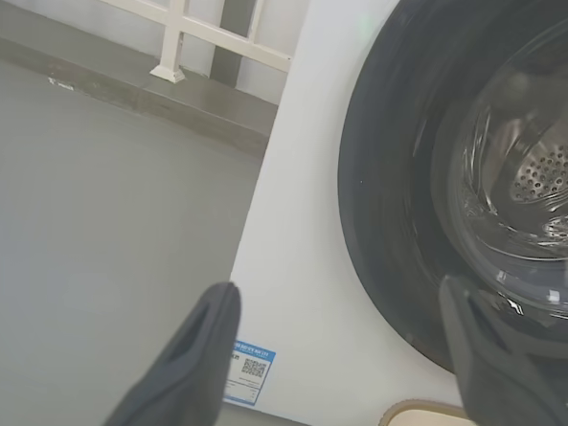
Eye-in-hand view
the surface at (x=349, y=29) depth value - 37.2 cm.
